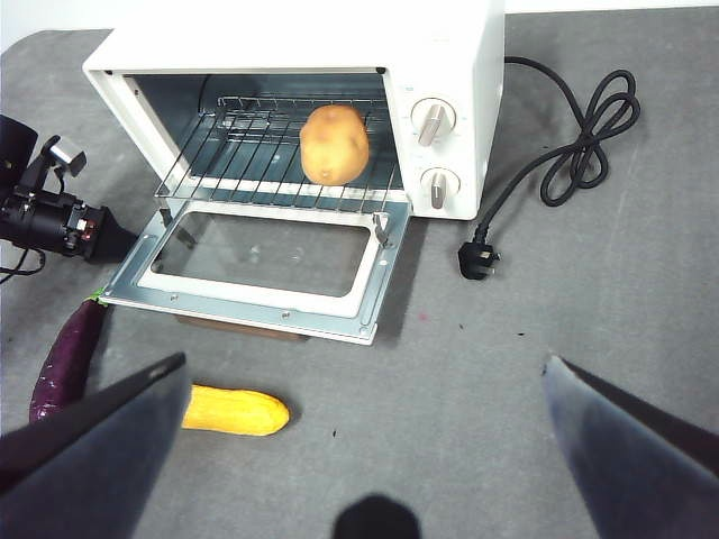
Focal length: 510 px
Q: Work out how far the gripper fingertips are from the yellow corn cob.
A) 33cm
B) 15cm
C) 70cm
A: A) 33cm
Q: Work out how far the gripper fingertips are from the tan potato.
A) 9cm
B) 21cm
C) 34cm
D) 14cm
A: C) 34cm
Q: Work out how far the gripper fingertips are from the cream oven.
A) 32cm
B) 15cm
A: A) 32cm
